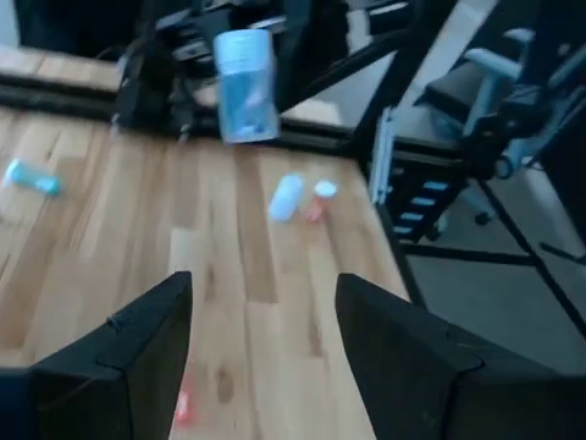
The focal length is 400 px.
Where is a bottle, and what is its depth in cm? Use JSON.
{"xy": [245, 86], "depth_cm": 21.2}
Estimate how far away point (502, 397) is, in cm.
5.2
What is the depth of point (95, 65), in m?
0.73
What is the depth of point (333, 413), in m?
0.40
